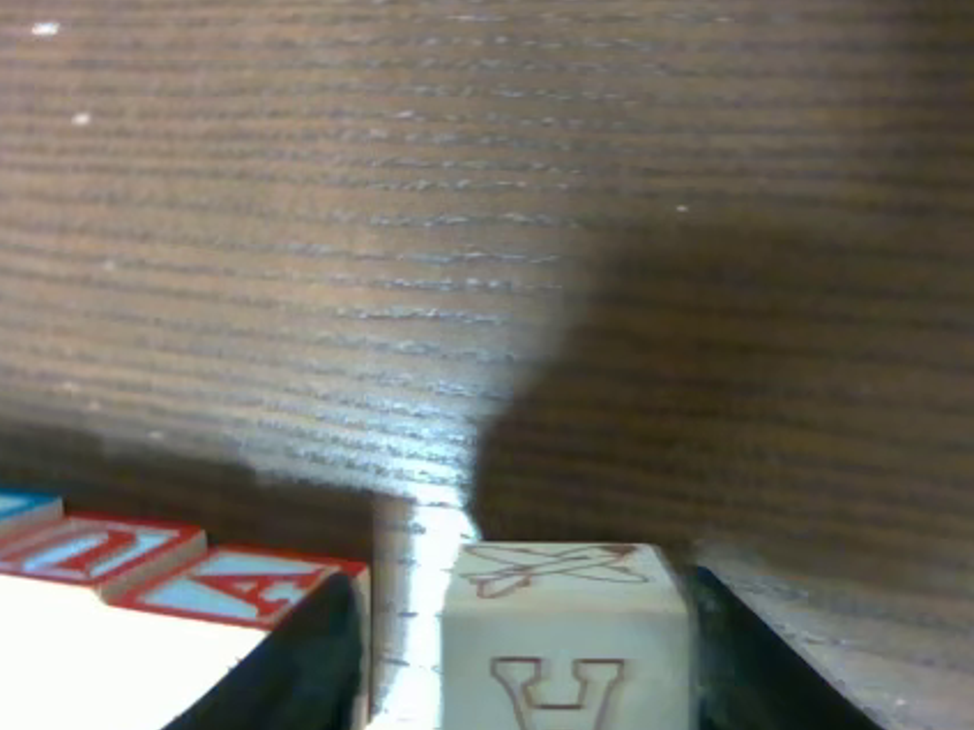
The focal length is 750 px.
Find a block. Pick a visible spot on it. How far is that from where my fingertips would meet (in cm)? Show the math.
Where the fingertips would meet: pixel (504, 635), depth ≈ 9.5 cm
Block: pixel (567, 618), depth ≈ 8.2 cm
Forward = object depth − fingertip depth = 8.2 − 9.5 = -1.3 cm
Right of the fingertips ≈ 0.7 cm
Down from the fingertips ≈ -0.6 cm
Total distance = √(forward² + right² + down²) = √((-1.3)² + 0.7² + (-0.6)²) = 1.6 cm
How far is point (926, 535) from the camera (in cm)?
10.8
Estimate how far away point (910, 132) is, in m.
0.105
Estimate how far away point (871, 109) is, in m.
0.106
